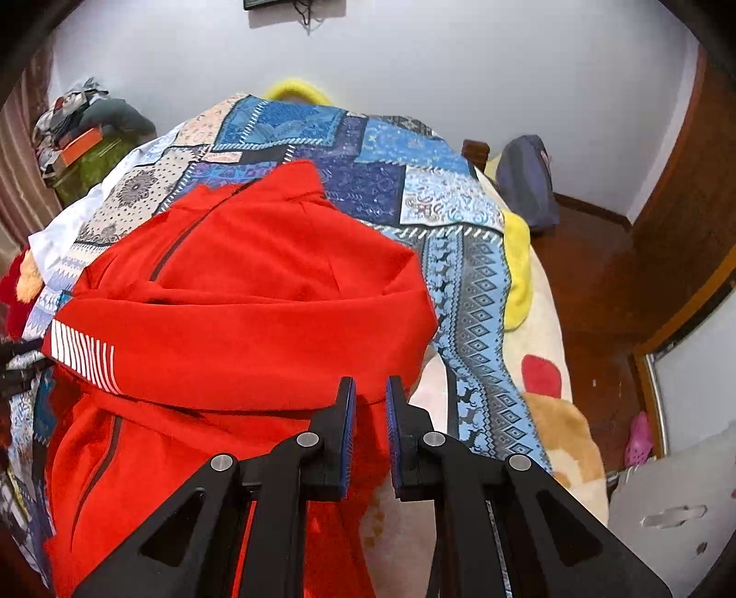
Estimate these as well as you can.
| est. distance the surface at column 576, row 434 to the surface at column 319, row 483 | 25.4 cm |
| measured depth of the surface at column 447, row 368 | 18.9 cm |
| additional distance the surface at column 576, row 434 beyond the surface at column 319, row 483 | 13.0 cm |
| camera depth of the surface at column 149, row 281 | 19.7 cm |
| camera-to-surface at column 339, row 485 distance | 6.2 cm |
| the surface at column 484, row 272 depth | 25.6 cm |
